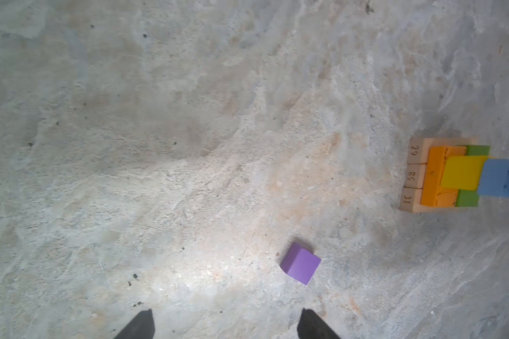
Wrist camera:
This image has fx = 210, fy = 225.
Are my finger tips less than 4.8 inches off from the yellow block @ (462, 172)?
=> Nope
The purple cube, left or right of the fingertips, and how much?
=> Something like 3.1 inches to the right.
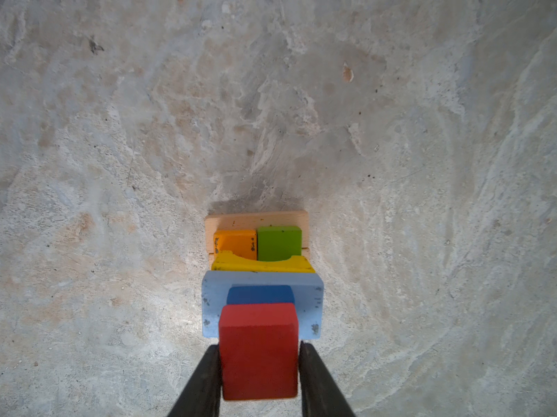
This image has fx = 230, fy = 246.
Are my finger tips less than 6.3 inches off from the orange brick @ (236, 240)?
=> Yep
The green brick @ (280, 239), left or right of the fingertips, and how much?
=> Something like 0.6 inches to the right.
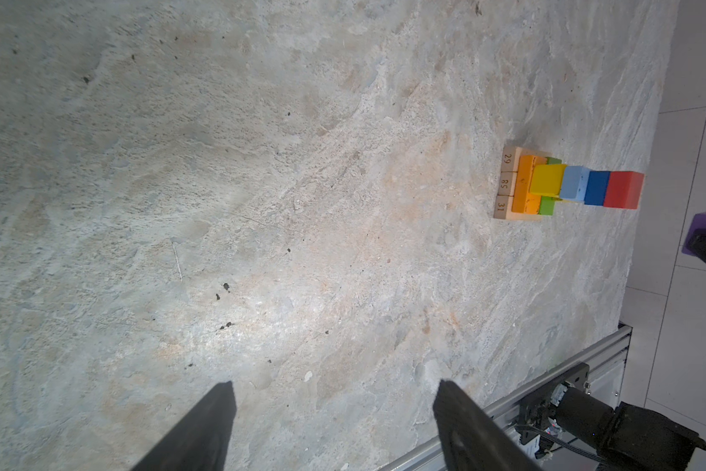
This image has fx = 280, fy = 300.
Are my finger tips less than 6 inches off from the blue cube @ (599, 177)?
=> Nope
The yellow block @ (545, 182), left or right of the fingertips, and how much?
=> Something like 8.7 inches to the right.
